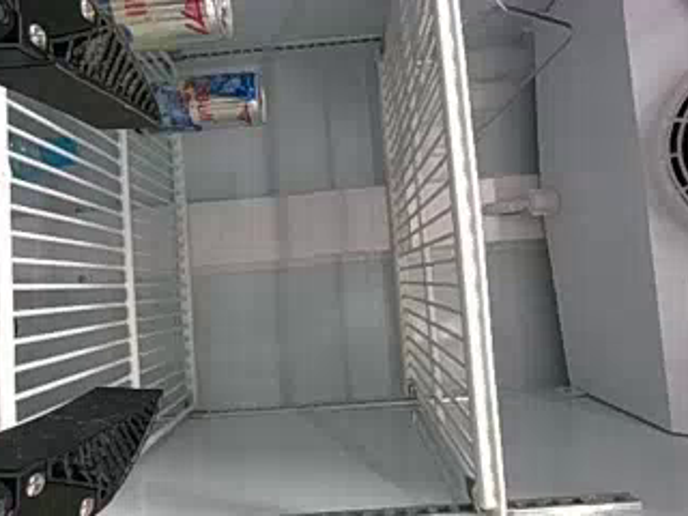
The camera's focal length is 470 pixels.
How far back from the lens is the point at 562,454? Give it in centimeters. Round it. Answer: 38
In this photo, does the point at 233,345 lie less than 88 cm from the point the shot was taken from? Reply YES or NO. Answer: YES
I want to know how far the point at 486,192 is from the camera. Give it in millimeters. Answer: 604
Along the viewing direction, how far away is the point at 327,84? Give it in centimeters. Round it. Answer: 62
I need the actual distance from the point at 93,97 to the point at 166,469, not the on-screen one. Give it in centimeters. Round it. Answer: 37
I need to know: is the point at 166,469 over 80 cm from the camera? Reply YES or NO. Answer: NO
